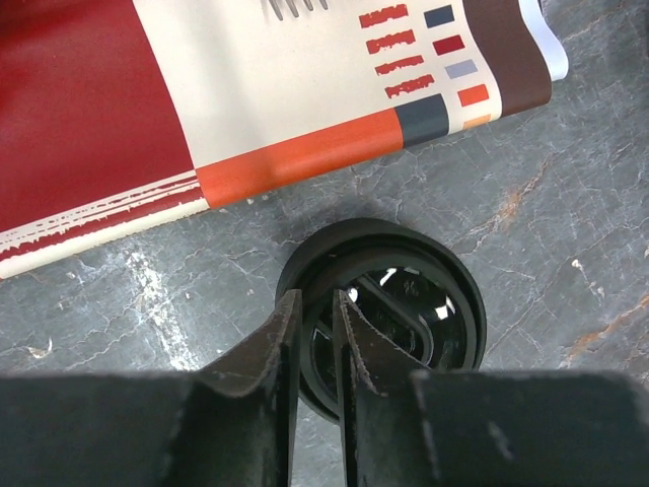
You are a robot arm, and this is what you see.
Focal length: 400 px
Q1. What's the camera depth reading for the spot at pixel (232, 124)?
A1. Somewhere near 176 mm.

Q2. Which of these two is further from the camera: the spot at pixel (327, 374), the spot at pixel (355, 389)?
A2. The spot at pixel (327, 374), it's more distant.

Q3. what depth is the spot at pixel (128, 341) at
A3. 193 mm from the camera.

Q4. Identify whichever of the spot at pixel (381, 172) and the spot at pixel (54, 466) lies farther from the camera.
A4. The spot at pixel (381, 172) is more distant.

